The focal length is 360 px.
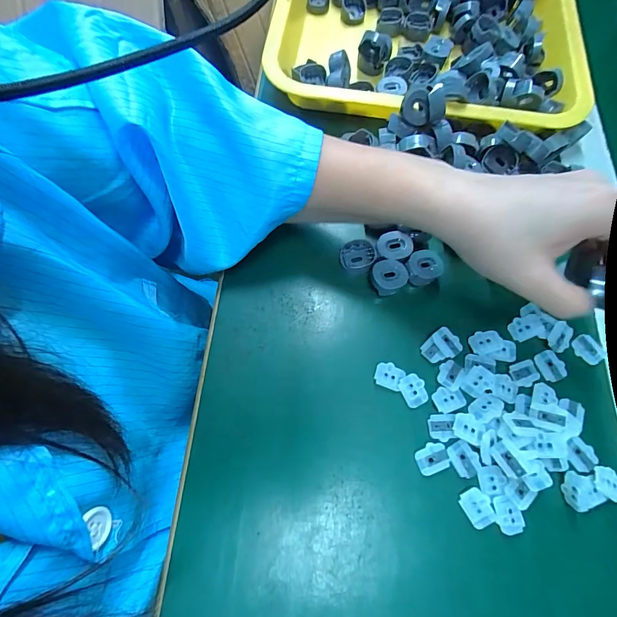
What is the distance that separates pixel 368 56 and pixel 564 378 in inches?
13.34

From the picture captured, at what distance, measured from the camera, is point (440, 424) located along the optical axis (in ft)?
0.80

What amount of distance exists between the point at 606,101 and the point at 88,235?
4.668ft

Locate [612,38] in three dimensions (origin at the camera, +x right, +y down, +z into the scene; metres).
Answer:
(0.781, -0.694, 0.896)

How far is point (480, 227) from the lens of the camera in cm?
19.4

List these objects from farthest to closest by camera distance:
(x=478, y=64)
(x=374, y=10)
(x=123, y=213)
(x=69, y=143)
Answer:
(x=374, y=10), (x=478, y=64), (x=123, y=213), (x=69, y=143)

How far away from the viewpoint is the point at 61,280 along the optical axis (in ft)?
0.58

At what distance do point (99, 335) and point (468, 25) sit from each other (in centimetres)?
44.6

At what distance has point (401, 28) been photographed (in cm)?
37.9

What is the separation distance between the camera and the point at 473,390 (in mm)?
252

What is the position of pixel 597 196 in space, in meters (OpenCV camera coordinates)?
(0.146, -0.057, 0.177)

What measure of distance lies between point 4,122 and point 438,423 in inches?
11.43

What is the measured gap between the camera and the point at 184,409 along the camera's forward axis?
268 mm

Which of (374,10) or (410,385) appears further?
(374,10)

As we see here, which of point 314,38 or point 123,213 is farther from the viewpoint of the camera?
point 314,38

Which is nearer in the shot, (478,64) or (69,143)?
(69,143)

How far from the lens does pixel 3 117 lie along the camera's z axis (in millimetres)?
161

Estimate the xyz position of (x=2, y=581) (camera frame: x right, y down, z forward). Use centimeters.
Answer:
(-12.6, 11.3, 15.0)

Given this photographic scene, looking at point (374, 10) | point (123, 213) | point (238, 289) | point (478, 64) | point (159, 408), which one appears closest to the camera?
point (123, 213)

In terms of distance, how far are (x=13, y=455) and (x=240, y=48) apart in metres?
0.41

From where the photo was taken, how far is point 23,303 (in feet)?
0.57

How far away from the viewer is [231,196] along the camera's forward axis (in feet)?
0.77

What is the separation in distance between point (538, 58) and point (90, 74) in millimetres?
421
